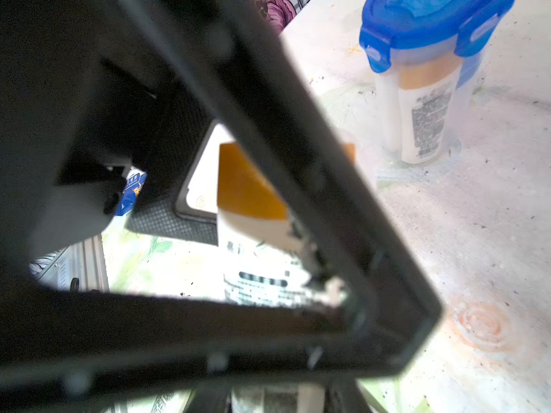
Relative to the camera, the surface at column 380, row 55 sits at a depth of 17.0 centimeters.
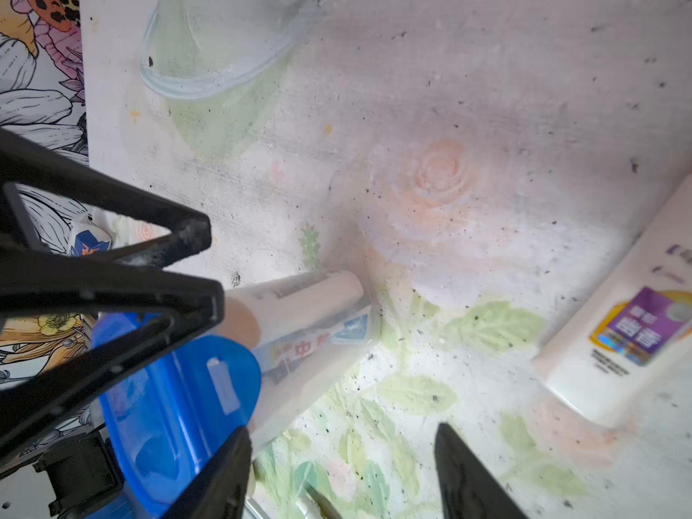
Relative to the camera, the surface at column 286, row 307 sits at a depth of 14.7 centimeters.
